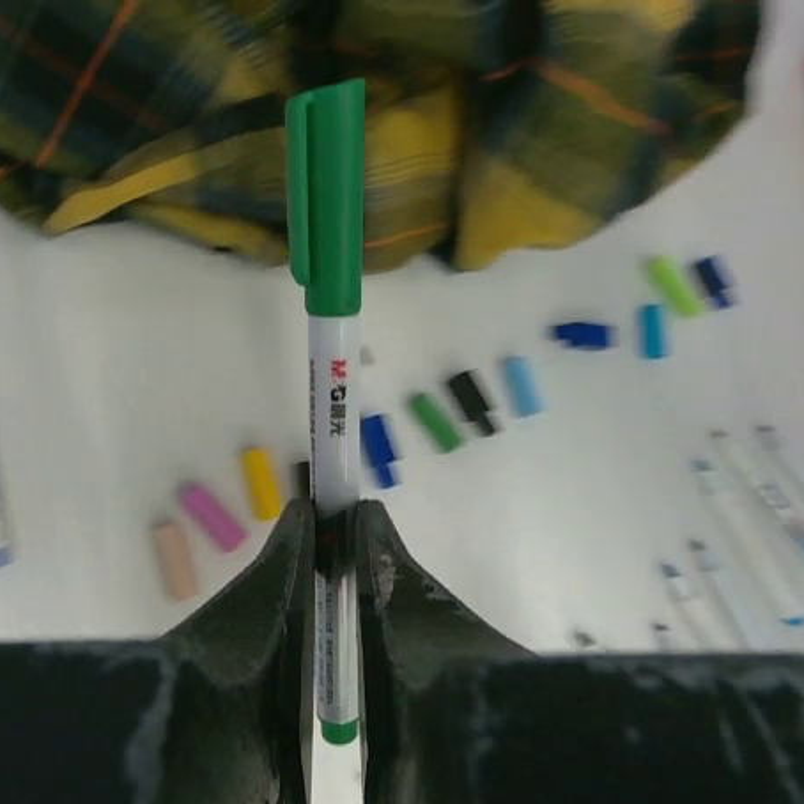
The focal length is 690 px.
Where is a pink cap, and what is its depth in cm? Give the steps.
Position in the image: (201, 503)
Opposite edges: (185, 486), (238, 545)
Size in the image = √((238 − 185)² + (545 − 486)²) = 79 px
Real size ≈ 3.3 cm
Depth = focal length × real size ÷ size in the image = 690 × 3.3 ÷ 79 = 28.8 cm
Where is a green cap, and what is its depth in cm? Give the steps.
Position in the image: (323, 115)
Opposite edges: (324, 87), (324, 316)
Size in the image = 316 − 87 = 229 px
Real size ≈ 4.0 cm
Depth = focal length × real size ÷ size in the image = 690 × 4.0 ÷ 229 = 12.1 cm
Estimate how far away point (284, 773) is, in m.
0.065
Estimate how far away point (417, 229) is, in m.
0.311
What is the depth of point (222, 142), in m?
0.248
